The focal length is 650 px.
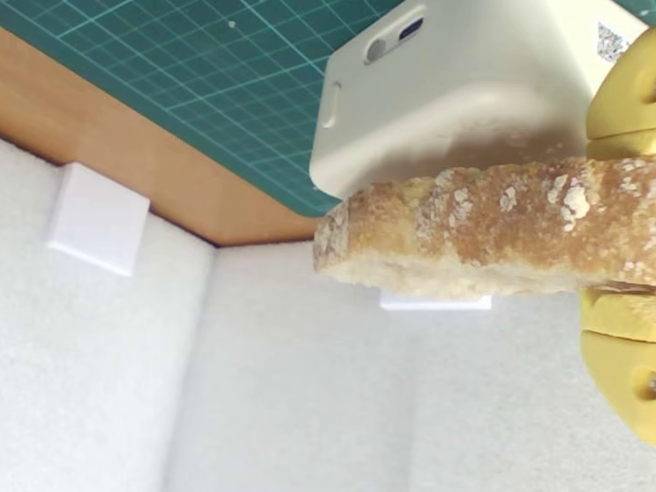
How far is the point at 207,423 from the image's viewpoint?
513 mm

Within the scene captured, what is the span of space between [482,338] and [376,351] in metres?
0.073

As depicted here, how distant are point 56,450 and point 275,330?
182 mm

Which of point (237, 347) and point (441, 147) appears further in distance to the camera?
point (237, 347)

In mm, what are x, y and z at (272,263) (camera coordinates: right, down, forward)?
(-45, 15, 538)

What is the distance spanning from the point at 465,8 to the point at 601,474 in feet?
0.857

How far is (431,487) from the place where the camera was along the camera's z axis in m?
0.409

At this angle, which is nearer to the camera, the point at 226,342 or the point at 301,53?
the point at 301,53

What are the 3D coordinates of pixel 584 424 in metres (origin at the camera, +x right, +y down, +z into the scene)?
(0.137, 0.096, 0.379)

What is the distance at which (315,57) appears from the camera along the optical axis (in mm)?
297

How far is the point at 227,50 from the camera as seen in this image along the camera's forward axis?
0.982 feet

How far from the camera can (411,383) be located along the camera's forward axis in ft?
1.438

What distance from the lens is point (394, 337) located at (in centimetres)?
45.5

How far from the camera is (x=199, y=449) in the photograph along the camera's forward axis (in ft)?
1.670

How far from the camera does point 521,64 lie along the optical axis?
21.5 cm

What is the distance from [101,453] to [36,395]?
7.3 centimetres
